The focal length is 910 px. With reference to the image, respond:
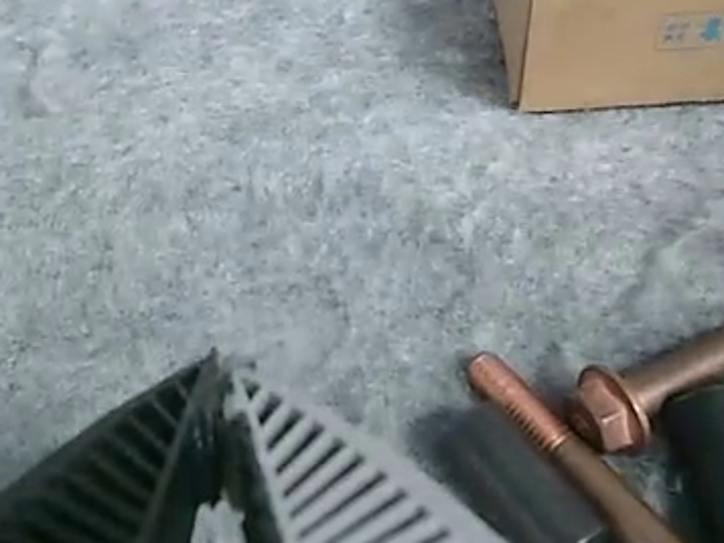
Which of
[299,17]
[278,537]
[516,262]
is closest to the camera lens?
[278,537]

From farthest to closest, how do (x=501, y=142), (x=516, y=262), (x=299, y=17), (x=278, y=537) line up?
(x=299, y=17), (x=501, y=142), (x=516, y=262), (x=278, y=537)

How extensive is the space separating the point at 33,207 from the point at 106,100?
1.75 inches

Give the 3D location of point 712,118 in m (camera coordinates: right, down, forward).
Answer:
(0.095, -0.042, 0.259)

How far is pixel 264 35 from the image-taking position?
0.949 ft

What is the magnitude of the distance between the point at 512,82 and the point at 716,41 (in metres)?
0.05

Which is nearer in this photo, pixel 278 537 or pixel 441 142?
pixel 278 537

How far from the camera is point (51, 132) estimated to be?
10.57 inches

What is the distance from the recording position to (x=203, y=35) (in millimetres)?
291

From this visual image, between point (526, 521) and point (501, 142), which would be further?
point (501, 142)

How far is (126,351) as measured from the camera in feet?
0.73

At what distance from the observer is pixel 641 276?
0.749ft

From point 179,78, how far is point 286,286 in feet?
0.29

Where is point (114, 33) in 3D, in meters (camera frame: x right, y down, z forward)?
(-0.082, -0.079, 0.294)

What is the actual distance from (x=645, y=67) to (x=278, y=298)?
0.377 ft

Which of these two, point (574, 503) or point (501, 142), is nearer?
point (574, 503)

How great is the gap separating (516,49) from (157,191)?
107mm

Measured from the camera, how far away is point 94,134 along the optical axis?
0.875 ft

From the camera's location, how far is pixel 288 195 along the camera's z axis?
24.9 centimetres

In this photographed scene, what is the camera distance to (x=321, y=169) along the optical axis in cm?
25.3

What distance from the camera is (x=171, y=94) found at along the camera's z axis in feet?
0.90

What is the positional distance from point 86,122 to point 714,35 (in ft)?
0.58

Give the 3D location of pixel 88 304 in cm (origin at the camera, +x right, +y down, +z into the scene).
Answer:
(-7.1, 0.9, 23.2)
